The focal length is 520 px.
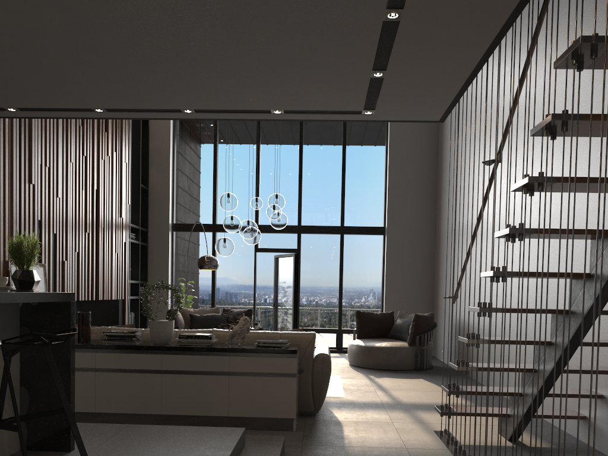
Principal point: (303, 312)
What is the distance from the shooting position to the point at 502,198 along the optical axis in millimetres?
6363

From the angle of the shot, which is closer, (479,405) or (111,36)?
(111,36)

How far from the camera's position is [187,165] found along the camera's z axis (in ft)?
34.5

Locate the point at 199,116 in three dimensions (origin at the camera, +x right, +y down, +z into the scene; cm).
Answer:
(-88, -166, 438)

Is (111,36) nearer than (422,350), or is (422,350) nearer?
(111,36)

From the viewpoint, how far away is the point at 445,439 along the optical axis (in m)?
4.25

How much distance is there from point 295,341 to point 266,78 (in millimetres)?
2245

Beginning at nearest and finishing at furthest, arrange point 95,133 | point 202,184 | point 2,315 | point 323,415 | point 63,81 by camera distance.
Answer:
point 2,315
point 63,81
point 323,415
point 95,133
point 202,184

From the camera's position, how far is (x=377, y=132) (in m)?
10.3

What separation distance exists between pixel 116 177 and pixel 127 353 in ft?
15.9

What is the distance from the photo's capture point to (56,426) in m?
2.96

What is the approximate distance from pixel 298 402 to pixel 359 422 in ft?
1.93

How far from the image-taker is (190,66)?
3.41m

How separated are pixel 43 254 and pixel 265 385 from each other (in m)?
3.53

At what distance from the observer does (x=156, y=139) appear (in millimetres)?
10241

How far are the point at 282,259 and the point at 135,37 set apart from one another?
26.1 feet

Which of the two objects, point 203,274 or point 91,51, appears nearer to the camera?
point 91,51

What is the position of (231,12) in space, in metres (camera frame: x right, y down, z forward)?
(-0.38, -1.58, 2.74)

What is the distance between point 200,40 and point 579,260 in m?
3.45

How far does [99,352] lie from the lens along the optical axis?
176 inches

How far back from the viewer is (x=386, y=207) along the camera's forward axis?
10283 millimetres

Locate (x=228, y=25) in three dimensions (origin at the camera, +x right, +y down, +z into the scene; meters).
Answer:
(-0.42, -1.59, 2.87)

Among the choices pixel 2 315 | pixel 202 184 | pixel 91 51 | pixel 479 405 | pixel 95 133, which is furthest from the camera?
pixel 202 184
